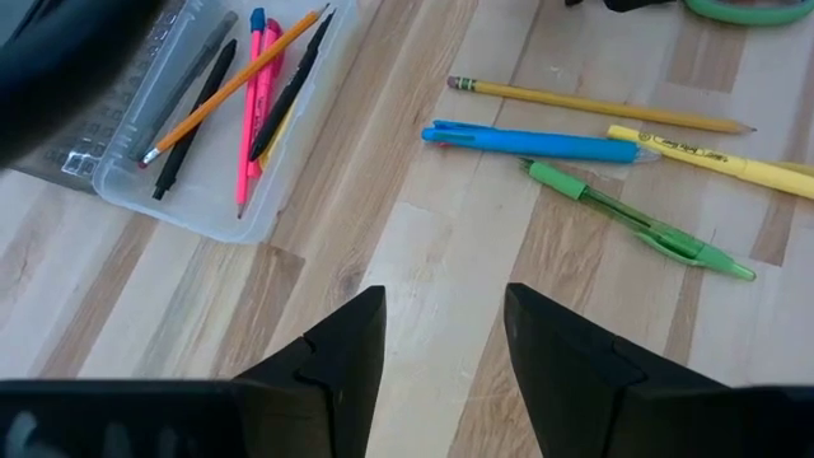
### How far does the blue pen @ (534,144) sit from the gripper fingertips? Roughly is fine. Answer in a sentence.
The blue pen @ (534,144) is located 182 millimeters from the end effector's fingertips.

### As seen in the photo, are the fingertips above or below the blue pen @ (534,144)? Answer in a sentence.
The fingertips appear below the blue pen @ (534,144) in the photo.

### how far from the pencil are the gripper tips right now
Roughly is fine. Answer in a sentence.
The pencil sits 217 millimeters from the gripper's fingertips.

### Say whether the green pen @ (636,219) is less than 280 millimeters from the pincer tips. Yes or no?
yes

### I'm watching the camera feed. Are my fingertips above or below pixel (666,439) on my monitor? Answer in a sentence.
The fingertips appear above pixel (666,439) in the picture.

